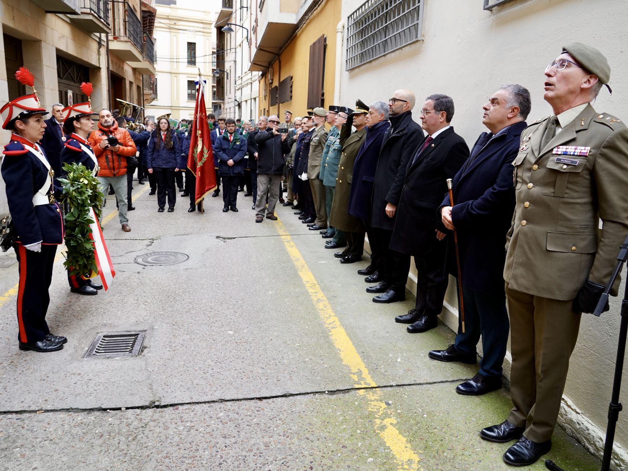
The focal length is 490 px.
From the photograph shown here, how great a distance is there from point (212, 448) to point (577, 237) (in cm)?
229

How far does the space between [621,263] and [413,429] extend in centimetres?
156

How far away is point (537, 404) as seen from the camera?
110 inches

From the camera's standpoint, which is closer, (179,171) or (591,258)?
(591,258)

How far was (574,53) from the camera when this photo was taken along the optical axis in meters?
2.50

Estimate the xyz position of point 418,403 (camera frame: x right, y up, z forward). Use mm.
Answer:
(713, -1141, 3382)

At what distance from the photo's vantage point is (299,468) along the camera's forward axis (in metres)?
2.68

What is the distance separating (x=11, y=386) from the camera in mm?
3373

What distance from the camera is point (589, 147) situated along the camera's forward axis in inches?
97.0

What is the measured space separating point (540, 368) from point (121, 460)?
93.0 inches

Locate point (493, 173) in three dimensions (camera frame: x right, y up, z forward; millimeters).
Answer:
(1219, 419, 3387)

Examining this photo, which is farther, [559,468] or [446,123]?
[446,123]

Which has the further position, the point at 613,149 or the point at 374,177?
the point at 374,177

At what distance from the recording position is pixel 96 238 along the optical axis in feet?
15.7

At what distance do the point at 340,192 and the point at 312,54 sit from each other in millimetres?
7277

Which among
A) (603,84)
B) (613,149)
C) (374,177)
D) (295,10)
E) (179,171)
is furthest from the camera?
(295,10)

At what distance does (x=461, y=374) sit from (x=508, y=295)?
110cm

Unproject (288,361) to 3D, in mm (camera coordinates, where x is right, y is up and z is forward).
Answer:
(-200, -989, 3868)

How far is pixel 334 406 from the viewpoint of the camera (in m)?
3.28

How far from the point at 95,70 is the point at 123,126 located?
5374 mm

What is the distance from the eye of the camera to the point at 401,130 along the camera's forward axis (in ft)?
16.8

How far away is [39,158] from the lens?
3846 millimetres

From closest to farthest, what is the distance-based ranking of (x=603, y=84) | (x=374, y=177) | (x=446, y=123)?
(x=603, y=84)
(x=446, y=123)
(x=374, y=177)
